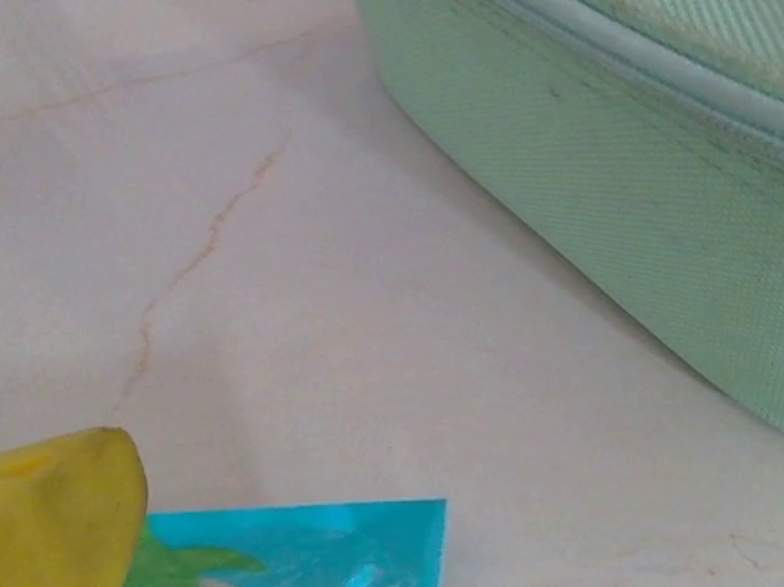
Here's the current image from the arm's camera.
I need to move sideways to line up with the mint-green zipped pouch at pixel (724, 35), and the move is 3.4 cm to the right.
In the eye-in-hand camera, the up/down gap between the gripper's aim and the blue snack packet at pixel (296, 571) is 5.1 cm down.
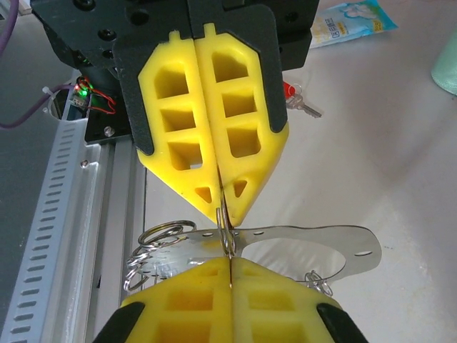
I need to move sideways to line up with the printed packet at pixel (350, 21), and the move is 17.1 cm to the right.
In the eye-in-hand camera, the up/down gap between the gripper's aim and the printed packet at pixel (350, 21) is 8.5 cm up.
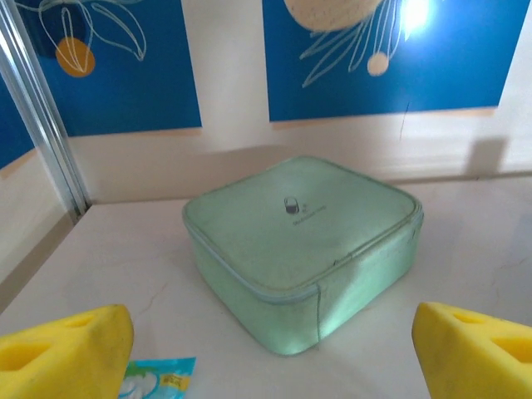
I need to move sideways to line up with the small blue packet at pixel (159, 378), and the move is 10.5 cm to the left.
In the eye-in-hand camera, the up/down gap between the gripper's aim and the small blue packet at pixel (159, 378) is 21.5 cm down.
